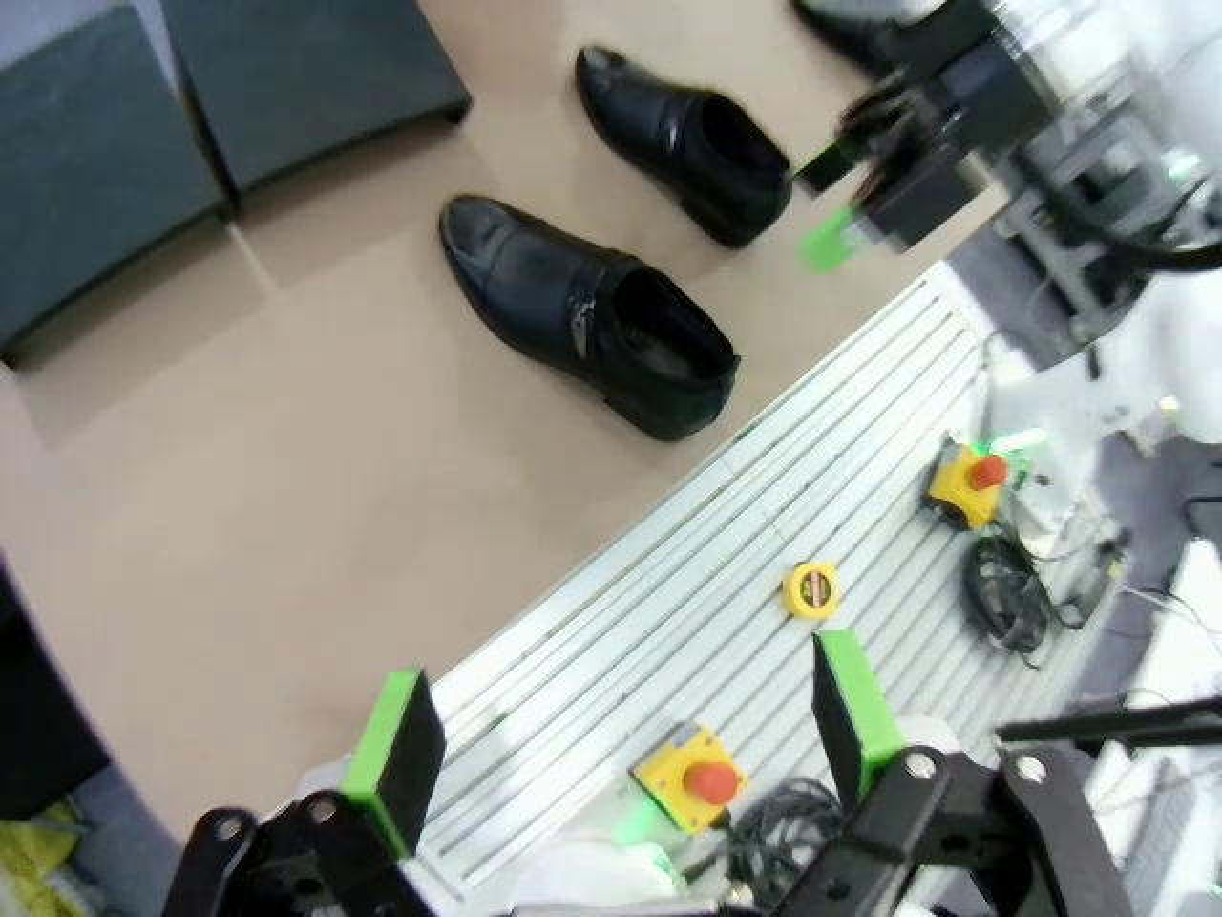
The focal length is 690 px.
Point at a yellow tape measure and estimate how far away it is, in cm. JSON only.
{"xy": [812, 591], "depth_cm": 70.6}
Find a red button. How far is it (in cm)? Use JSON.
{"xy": [692, 774], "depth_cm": 56.0}
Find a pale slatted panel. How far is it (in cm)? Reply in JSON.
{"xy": [669, 612], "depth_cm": 67.0}
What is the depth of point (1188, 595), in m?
0.824
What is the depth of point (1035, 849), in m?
0.076
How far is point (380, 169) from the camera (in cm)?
54.5
